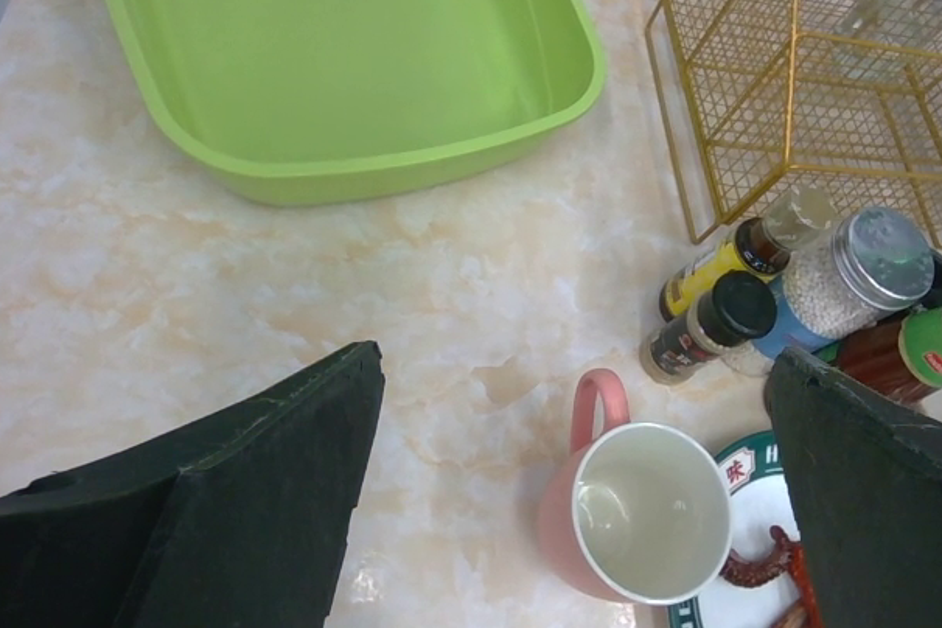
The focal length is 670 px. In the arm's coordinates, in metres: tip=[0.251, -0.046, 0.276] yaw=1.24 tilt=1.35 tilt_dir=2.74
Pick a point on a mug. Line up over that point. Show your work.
Mug: at (633, 505)
Going straight down, the gripper lands at: (424, 516)
Gap right in the picture ≈ 0.115 m
Gap up in the picture ≈ 0.008 m
Picture right, in the arm's axes = (cos(yaw), sin(yaw)) = (cos(1.24), sin(1.24)) = (0.325, 0.946)
Picture up, in the arm's axes = (-sin(yaw), cos(yaw)) = (-0.946, 0.325)
Move = gap right × picture right + gap up × picture up = 0.115 × (0.325, 0.946) + 0.008 × (-0.946, 0.325) = (0.030, 0.111) m
New position = tip + move = (0.251, -0.046) + (0.030, 0.111) = (0.281, 0.065) m
Distance to move = √(0.030² + 0.111²) = 0.115 m
Lined up already (within 0.02 m)? 0.115 ≥ 0.02, so no
